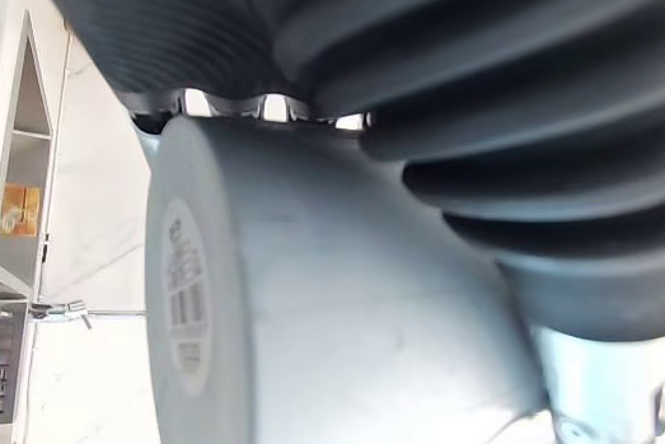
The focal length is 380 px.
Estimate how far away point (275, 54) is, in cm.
7.1
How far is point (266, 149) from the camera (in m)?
0.07
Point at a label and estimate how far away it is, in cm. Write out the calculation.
Pixel: (188, 307)
Opposite edges: (179, 198), (194, 396)
Size in the image = sqrt((194 - 179)**2 + (396 - 198)**2) = 199 px
Physical size ~ 4.3 cm
Distance from the camera = focal length * physical size / size in the image = 380 * 4.3 / 199 = 8.2 cm
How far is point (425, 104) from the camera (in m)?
0.06
